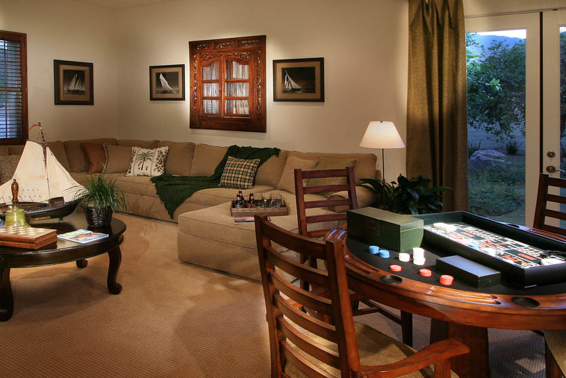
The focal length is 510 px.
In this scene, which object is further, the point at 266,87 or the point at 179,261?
the point at 266,87

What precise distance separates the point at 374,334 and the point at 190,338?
144 cm

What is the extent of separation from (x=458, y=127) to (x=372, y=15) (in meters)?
1.49

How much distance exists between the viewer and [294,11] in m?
5.57

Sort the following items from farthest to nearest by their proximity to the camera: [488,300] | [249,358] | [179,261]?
1. [179,261]
2. [249,358]
3. [488,300]

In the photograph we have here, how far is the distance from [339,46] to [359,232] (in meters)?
3.52

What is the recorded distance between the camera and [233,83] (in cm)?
623

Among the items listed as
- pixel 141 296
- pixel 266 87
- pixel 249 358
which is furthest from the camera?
pixel 266 87

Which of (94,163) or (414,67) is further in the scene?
(94,163)

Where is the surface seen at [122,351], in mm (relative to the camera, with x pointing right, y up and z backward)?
(-865, -880, -2798)

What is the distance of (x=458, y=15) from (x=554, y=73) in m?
0.95

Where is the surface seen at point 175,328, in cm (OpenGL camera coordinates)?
(-64, -83, -307)

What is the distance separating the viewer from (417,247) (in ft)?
6.68

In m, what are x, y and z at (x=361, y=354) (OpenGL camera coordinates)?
(0.26, -0.56, -1.69)

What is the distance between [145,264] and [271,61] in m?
2.79

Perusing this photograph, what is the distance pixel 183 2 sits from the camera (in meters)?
6.58

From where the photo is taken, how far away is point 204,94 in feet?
21.4

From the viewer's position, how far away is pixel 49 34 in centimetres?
659

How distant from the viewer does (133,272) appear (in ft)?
13.5

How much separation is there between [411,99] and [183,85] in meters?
3.26

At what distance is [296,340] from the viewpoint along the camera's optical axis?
1.56 metres

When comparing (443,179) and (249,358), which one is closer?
(249,358)

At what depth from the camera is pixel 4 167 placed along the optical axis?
5643 mm
